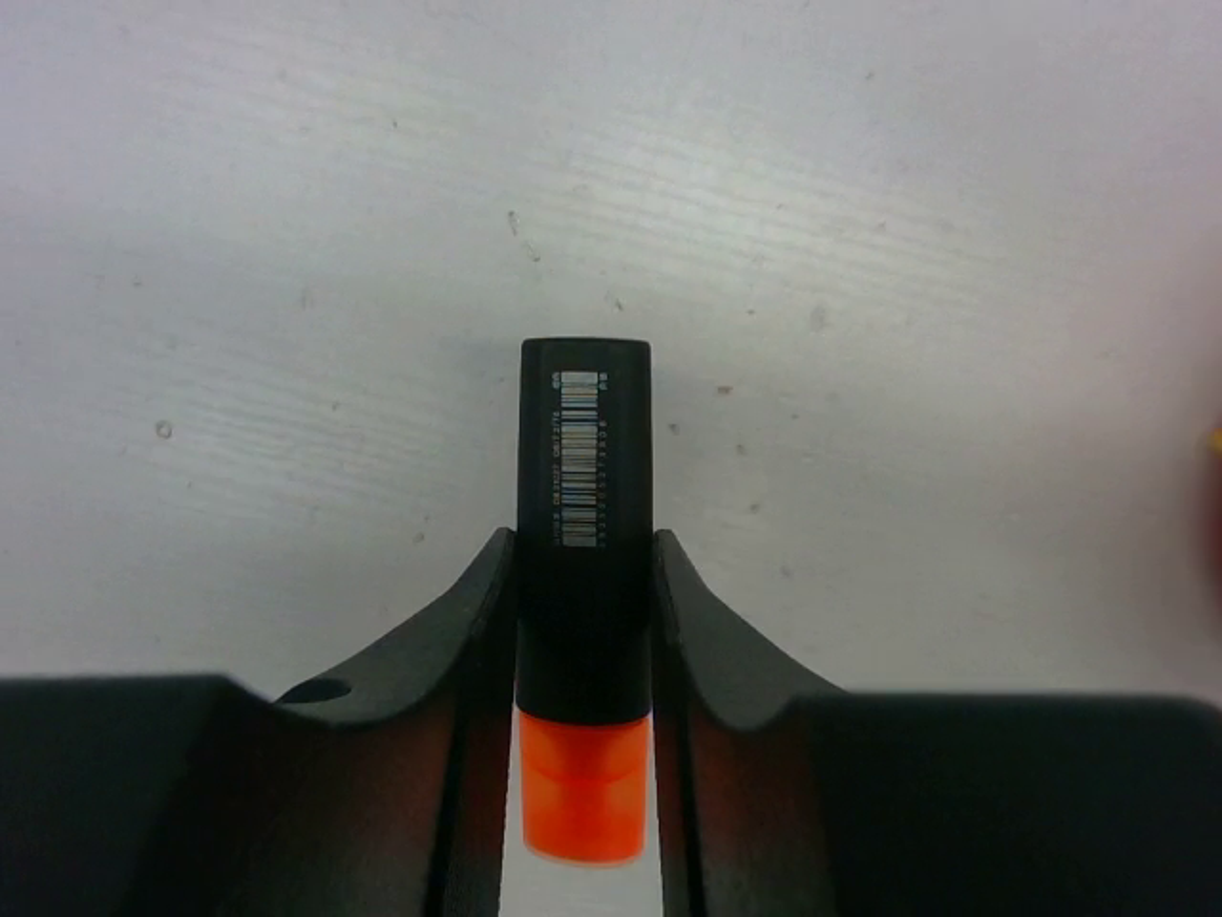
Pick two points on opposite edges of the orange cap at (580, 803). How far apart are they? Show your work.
Real size ≈ 2.7 cm
Opposite edges: (578, 862), (584, 726)
Apparent size = √((584 - 578)² + (862 - 726)²) = 136 px
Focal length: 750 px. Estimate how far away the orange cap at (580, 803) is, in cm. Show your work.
Distance from the camera = focal length · real size / apparent size = 750 · 2.7 / 136 = 14.9 cm
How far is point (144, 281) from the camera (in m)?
0.168
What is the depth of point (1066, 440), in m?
0.198
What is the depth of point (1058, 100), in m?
0.179
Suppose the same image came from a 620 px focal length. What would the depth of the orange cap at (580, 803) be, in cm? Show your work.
Distance from the camera = focal length · real size / apparent size = 620 · 2.7 / 136 = 12.3 cm
